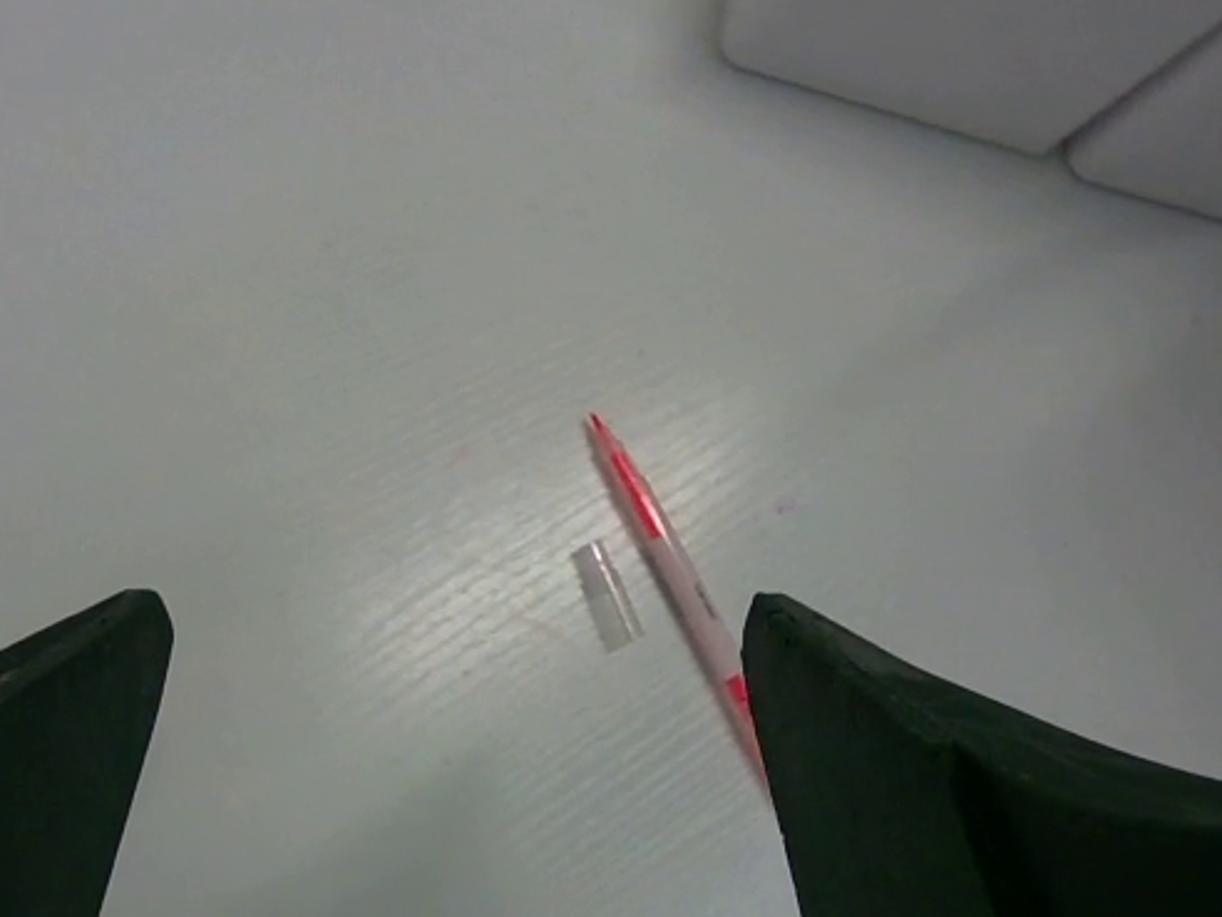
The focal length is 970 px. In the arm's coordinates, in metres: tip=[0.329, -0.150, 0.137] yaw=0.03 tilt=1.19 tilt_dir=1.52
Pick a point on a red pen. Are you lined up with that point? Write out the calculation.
Red pen: pixel (656, 547)
Going straight down, the gripper lands at: (382, 701)
Error right in the image ≈ 0.083 m
Error up in the image ≈ 0.049 m
Image right, in the arm's axes = (cos(yaw), sin(yaw)) = (cos(0.03), sin(0.03)) = (1.000, 0.030)
Image up, in the arm's axes = (-sin(yaw), cos(yaw)) = (-0.030, 1.000)
Move = error right * image right + error up * image up = 0.083 * (1.000, 0.030) + 0.049 * (-0.030, 1.000) = (0.082, 0.051) m
New position = tip + move = (0.329, -0.150) + (0.082, 0.051) = (0.411, -0.099) m
Distance to move = sqrt(0.082^2 + 0.051^2) = 0.097 m
Lined up (within 0.02 m)? 0.097 >= 0.02, so no
